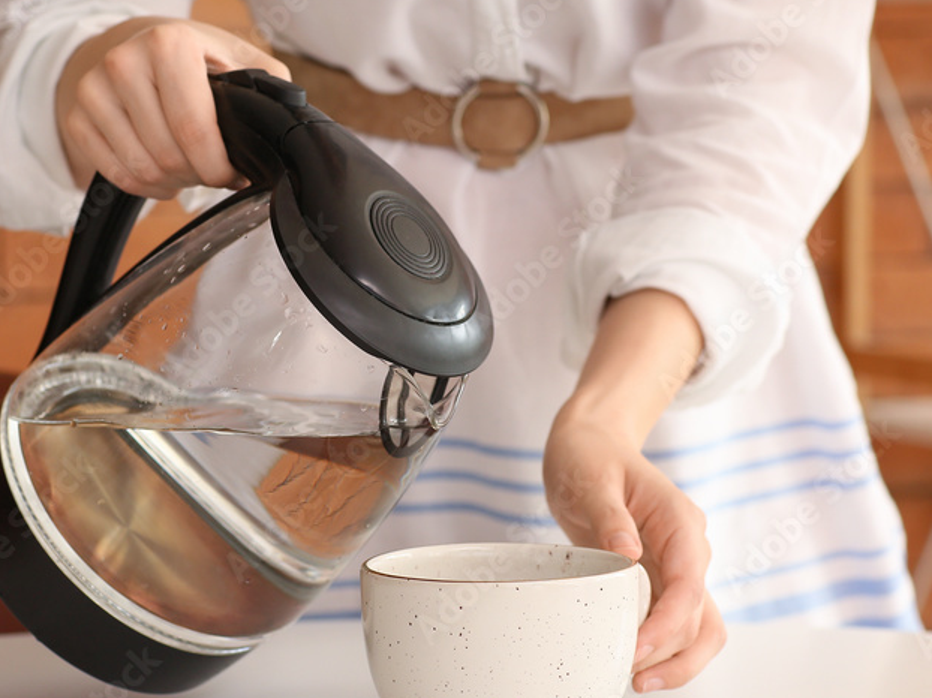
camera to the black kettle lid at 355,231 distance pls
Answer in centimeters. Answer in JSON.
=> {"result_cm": 81.7}
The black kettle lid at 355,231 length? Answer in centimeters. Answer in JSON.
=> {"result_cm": 13.5}
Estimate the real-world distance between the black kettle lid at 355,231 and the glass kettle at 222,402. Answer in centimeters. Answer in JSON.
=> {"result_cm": 11.9}
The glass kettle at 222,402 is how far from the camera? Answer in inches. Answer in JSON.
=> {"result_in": 35.6}
